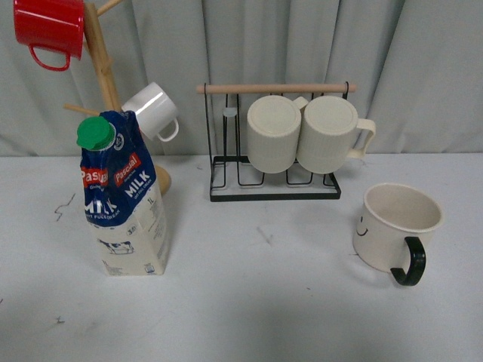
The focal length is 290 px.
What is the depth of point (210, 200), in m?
0.53
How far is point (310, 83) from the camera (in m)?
0.51
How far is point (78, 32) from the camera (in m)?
0.35
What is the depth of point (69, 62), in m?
0.39
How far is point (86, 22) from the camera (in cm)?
35.7
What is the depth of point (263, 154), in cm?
43.7
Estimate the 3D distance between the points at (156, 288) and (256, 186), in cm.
25.2
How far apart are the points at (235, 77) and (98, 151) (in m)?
0.32
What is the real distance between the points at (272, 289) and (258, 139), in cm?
20.1
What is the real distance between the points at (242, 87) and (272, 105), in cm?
10.1
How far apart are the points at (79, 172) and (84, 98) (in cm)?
29.1
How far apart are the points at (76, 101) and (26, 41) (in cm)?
19.0
